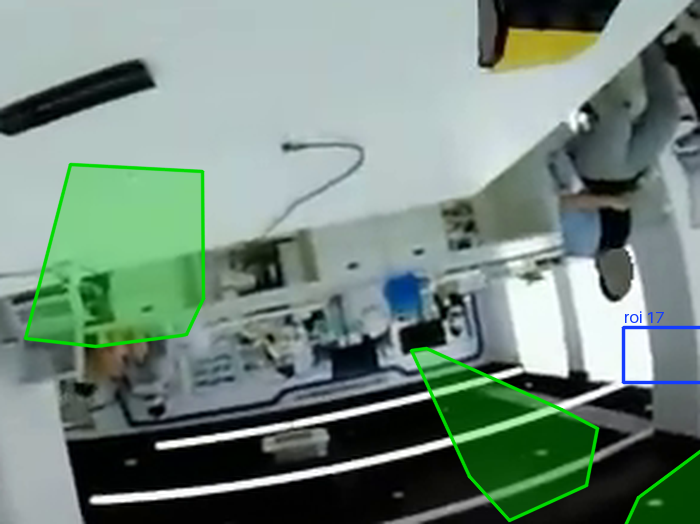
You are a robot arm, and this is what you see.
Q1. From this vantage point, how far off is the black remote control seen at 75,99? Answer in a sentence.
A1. From where the picture was taken, the black remote control seen at 75,99 is about 0.37 m away.

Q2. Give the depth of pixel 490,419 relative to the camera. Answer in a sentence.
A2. Seen from the camera, pixel 490,419 lies at a depth of 5.13 m.

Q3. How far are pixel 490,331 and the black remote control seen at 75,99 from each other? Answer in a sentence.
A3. The black remote control seen at 75,99 lies at a distance from pixel 490,331 of about 5.77 m.

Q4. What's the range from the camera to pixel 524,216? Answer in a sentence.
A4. Along the camera's viewing axis, pixel 524,216 is 3.44 m out.

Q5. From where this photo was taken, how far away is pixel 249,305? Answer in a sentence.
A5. The image puts pixel 249,305 at a depth of 3.03 m.

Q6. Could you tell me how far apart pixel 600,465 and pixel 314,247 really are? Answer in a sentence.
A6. distance from pixel 600,465 to pixel 314,247 is roughly 3.13 m

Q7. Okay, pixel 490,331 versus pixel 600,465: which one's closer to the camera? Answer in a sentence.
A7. Looking at pixel 490,331 and pixel 600,465, the camera sits closer to pixel 600,465.

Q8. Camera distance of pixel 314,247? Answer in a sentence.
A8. Seen from the camera, pixel 314,247 lies at a depth of 2.85 m.

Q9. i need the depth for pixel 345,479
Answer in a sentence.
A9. The distance between the lens and pixel 345,479 is 4.73 m.

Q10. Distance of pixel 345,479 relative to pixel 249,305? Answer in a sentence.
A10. The real-world distance between pixel 249,305 and pixel 345,479 is approximately 2.61 m.

